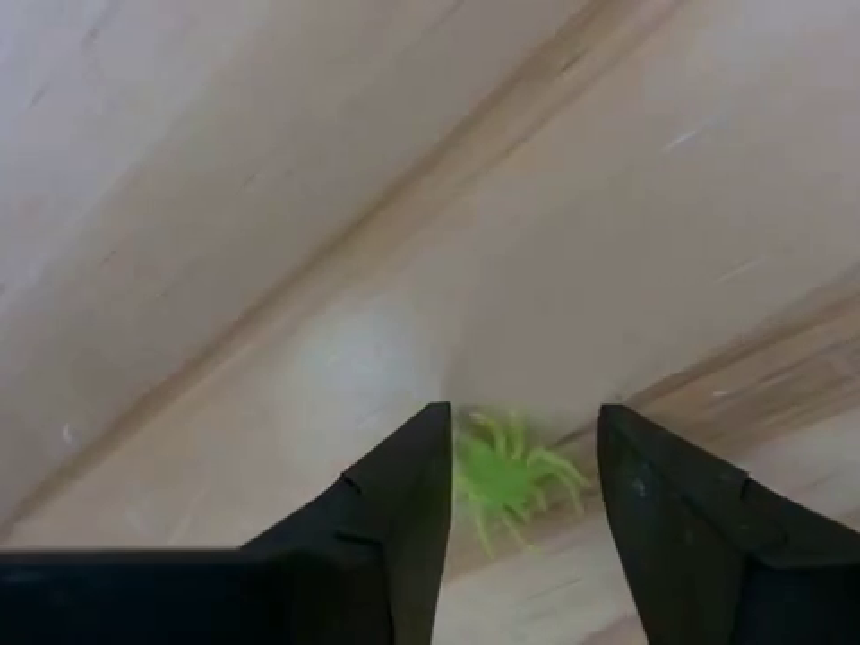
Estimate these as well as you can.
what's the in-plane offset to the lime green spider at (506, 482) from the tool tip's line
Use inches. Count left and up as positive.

[0.2, -0.5]

